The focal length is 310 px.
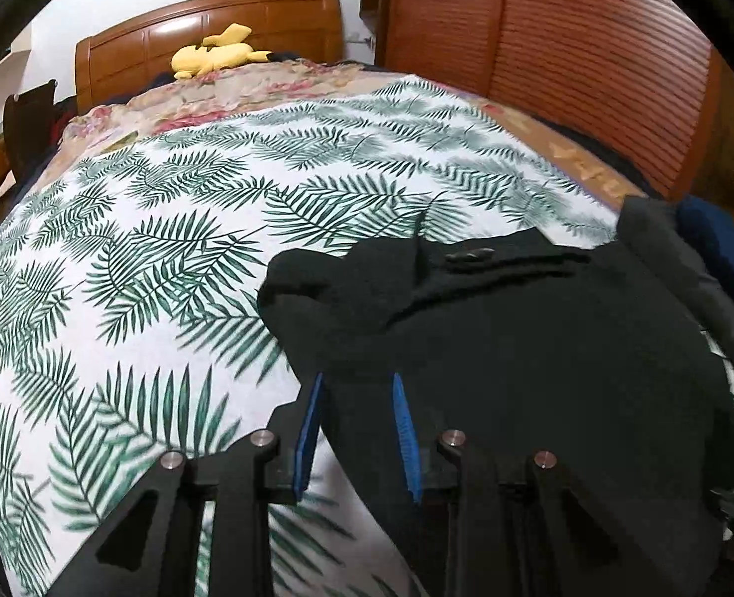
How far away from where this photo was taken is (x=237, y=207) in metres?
0.295

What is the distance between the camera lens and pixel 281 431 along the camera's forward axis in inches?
3.27

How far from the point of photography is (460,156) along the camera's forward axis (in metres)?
0.409

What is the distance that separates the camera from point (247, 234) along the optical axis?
0.264 meters

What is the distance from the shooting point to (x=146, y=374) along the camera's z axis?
6.30 inches

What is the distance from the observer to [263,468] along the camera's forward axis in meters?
0.068

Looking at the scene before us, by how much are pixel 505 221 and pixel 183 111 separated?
958mm

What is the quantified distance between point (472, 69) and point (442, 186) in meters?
0.831

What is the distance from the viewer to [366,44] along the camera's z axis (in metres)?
1.401

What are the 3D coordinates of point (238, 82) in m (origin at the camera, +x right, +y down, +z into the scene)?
(-0.495, -0.842, 0.890)

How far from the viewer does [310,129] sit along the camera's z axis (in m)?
0.462

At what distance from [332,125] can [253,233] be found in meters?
0.332

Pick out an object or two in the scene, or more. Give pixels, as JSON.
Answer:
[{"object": "grey garment", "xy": [662, 248]}, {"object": "navy garment", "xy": [712, 238]}, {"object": "black garment", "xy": [537, 347]}]

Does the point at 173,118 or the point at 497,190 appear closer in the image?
the point at 497,190

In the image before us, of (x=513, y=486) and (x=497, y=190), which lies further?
(x=497, y=190)

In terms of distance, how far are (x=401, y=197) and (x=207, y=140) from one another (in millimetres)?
390

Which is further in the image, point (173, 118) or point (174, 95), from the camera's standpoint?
point (174, 95)

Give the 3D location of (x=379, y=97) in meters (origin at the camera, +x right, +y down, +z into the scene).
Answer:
(0.033, -0.500, 0.642)
